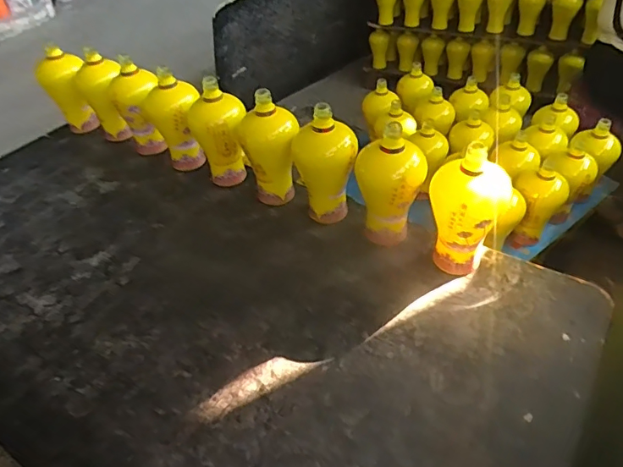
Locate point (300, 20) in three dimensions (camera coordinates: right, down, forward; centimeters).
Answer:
(-5.5, -102.3, 227.5)

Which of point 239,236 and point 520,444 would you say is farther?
point 239,236

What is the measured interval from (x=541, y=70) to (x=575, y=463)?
7.052 ft

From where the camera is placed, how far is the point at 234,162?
0.972m

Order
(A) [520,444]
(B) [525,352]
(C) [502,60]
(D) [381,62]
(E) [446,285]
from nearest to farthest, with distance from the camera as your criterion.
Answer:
(A) [520,444]
(B) [525,352]
(E) [446,285]
(C) [502,60]
(D) [381,62]

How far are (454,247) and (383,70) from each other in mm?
2051

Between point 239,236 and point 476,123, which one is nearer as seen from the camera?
point 239,236

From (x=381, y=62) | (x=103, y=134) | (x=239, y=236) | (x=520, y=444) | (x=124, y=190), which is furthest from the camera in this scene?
(x=381, y=62)

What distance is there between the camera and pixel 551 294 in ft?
2.367

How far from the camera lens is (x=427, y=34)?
236.0 centimetres

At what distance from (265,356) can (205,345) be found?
94 mm

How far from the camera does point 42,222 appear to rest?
0.925m

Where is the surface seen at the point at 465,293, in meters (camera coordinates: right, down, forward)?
(0.240, 0.093, 0.737)

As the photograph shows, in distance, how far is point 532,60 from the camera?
2.241m

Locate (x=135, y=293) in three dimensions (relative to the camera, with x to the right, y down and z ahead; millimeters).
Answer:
(-298, 101, 799)

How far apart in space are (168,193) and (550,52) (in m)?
1.954

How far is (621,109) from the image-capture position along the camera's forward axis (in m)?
1.486

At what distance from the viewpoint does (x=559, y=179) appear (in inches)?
41.61

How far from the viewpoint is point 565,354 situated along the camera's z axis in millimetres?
647

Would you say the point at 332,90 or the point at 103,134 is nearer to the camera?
the point at 103,134

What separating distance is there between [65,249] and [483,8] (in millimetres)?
2086

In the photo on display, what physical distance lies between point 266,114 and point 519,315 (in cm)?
52.3

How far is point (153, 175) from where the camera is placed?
3.515 ft
